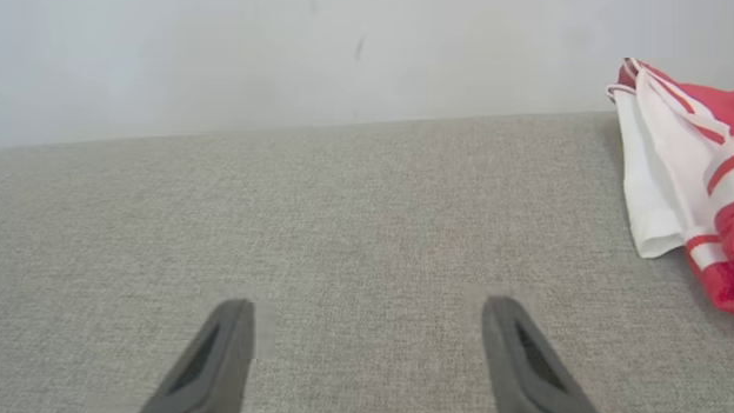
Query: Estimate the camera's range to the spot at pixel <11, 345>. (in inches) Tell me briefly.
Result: Roughly 7.8 inches from the viewpoint.
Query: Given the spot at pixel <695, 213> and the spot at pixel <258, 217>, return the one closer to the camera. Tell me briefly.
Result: The spot at pixel <695, 213> sits closer.
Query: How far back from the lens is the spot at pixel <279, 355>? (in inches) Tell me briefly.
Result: It's about 7.0 inches away.
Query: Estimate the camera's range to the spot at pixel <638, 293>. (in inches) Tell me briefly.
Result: About 7.3 inches from the camera.
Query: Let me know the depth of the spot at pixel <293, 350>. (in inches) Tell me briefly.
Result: That's 7.1 inches.
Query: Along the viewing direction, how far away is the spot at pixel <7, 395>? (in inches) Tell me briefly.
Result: About 7.0 inches.
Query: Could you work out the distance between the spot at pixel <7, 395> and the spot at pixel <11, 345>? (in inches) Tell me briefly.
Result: My estimate is 1.0 inches.
